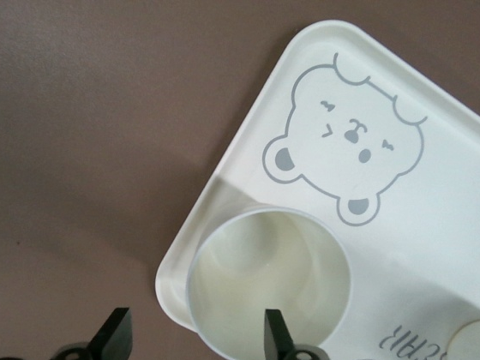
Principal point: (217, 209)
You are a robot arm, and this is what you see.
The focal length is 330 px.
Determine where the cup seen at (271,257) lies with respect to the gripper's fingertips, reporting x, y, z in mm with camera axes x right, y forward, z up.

(47, 67, 29)

